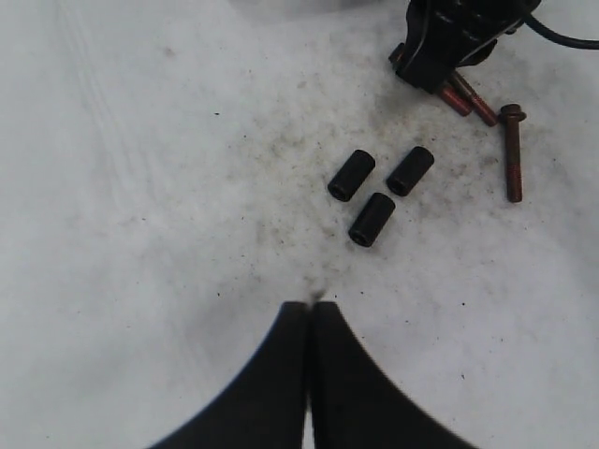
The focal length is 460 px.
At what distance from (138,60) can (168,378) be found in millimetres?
201

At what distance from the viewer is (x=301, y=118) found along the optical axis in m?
0.32

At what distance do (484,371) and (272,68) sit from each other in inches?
9.76

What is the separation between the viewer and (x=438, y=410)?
0.29 metres

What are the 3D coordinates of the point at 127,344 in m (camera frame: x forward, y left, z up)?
(0.260, 0.096, -0.078)

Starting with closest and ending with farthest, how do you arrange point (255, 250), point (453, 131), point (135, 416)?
point (135, 416), point (255, 250), point (453, 131)

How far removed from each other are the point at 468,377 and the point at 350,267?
0.10 meters

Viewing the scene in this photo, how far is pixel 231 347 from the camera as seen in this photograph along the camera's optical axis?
0.889 ft

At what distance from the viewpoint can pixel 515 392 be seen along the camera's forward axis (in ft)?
0.99

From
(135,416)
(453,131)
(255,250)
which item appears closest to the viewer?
(135,416)

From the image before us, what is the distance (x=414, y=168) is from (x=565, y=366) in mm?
167

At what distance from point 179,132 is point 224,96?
1.58 inches

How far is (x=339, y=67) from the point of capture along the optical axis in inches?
13.40

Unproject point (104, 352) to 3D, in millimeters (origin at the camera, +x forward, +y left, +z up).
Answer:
(256, 107, -81)

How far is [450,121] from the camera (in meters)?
0.35

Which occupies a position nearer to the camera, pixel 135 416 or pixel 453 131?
pixel 135 416

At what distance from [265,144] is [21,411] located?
20.3cm

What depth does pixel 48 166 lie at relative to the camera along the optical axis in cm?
27.6

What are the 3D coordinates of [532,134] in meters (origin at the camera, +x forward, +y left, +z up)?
(0.362, -0.180, 0.054)

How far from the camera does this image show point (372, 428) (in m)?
0.06

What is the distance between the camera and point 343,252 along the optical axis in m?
0.30

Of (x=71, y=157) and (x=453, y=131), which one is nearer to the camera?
(x=71, y=157)
